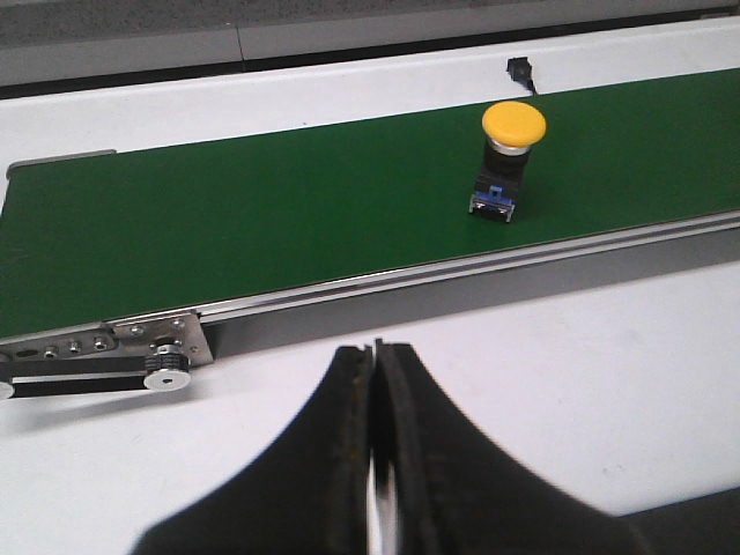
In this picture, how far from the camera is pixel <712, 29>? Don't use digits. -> sixty-seven centimetres
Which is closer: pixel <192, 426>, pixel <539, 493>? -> pixel <539, 493>
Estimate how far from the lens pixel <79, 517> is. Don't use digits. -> thirty-four centimetres
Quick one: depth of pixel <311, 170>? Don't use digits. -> forty-three centimetres
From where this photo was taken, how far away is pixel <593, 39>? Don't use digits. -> sixty-six centimetres
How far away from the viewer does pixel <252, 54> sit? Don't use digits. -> sixty-one centimetres
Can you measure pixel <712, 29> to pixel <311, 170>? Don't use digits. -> fifty-five centimetres
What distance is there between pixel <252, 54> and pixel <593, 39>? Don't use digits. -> thirty-nine centimetres
